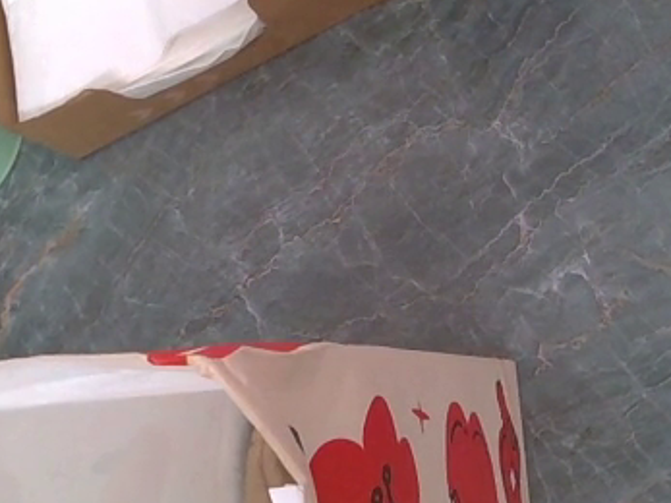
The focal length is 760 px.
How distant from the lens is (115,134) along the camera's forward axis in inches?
16.20

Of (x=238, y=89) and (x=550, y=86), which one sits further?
(x=238, y=89)

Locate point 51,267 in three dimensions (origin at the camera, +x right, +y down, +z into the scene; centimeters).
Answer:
(-16.2, 1.0, 42.7)

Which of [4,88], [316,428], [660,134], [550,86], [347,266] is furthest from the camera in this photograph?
[4,88]

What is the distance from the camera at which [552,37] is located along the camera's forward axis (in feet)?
1.111

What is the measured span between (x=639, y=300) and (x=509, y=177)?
7.6 centimetres

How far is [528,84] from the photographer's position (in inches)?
13.36

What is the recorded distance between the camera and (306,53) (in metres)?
0.385

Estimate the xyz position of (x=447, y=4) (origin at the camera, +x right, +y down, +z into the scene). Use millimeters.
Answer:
(52, -115, 360)

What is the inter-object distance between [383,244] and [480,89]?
82mm

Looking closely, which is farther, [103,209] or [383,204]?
[103,209]

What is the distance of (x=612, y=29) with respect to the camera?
0.330 meters

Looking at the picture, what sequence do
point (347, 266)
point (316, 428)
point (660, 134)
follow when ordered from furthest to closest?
point (347, 266), point (660, 134), point (316, 428)

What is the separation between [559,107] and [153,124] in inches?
8.35

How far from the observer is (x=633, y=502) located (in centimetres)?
29.6

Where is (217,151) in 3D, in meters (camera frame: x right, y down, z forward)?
(-0.061, -0.051, 0.396)

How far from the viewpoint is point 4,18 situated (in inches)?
16.05

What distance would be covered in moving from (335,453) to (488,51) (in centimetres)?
27.4

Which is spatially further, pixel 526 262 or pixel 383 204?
pixel 383 204

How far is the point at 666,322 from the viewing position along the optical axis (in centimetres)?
30.3

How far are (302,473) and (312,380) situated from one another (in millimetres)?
18

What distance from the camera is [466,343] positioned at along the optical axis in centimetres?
33.1

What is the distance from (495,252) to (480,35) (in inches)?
3.95
